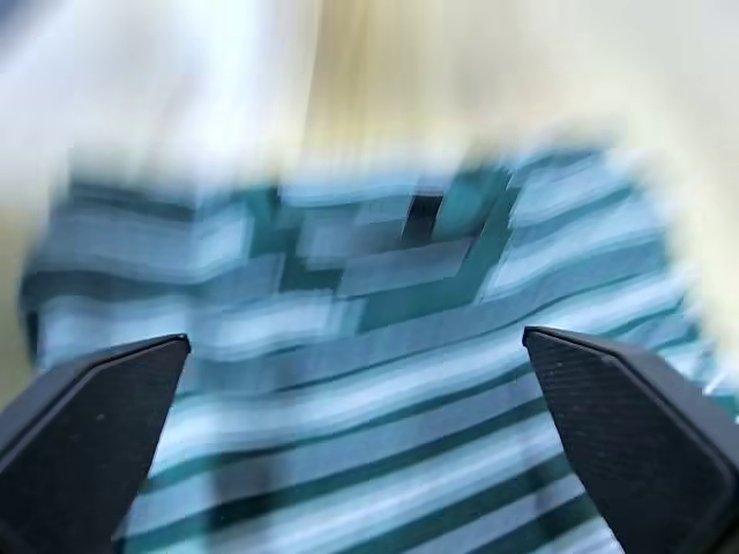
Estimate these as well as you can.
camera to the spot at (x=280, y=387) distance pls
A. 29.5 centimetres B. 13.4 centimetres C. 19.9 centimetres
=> B
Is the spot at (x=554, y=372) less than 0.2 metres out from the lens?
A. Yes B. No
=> A
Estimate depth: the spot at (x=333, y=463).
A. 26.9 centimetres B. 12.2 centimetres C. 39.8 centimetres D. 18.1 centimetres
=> B
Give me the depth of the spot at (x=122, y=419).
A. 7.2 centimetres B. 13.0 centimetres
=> A
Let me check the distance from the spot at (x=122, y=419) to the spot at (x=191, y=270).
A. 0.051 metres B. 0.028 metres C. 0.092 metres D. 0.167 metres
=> C
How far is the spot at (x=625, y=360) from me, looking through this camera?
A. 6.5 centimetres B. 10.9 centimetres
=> A
